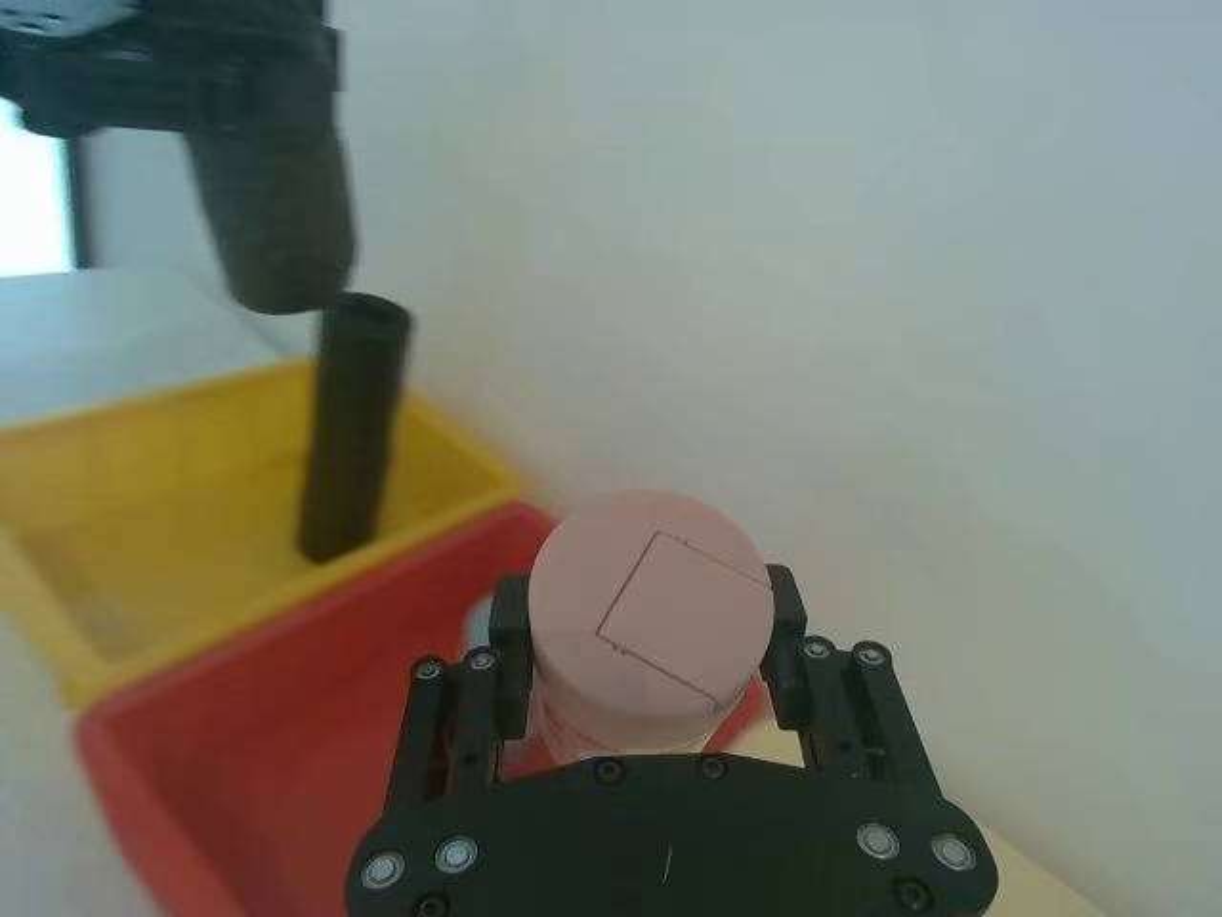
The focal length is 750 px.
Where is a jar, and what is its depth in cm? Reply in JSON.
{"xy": [646, 621], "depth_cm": 15.2}
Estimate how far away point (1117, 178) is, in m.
0.26
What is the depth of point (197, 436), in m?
0.45
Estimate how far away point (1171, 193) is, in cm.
25.3
